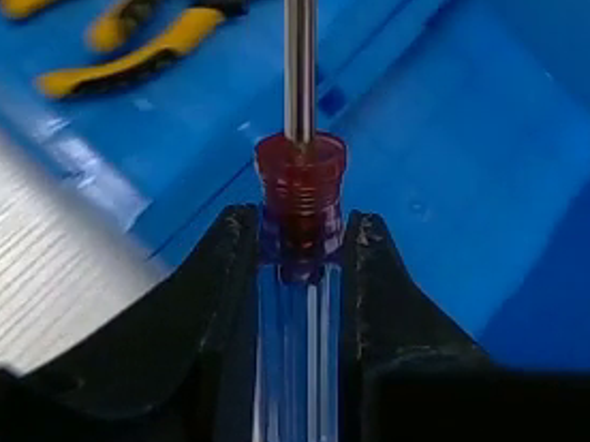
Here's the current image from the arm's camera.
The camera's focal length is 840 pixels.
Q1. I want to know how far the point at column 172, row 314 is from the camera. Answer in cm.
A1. 9.8 centimetres

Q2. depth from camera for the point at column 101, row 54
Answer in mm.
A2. 364 millimetres

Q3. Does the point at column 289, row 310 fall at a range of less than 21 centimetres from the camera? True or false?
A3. true

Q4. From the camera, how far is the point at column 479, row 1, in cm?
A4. 43.0 centimetres

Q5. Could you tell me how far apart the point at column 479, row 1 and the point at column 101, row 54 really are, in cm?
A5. 19.8 centimetres

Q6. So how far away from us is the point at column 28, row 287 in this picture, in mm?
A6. 344 millimetres

